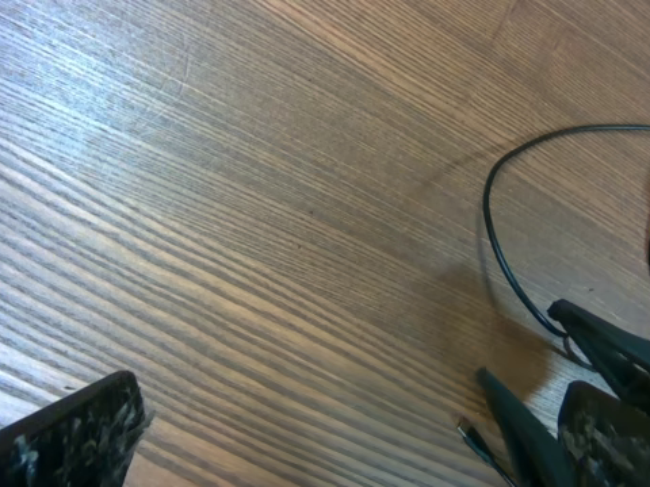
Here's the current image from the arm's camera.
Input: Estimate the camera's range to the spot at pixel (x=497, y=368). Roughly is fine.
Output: I'd estimate 257 millimeters.
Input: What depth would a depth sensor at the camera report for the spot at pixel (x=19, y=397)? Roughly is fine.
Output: I'd estimate 212 millimeters.
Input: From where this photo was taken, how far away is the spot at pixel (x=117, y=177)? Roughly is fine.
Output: The camera is 219 millimeters from the spot at pixel (x=117, y=177).
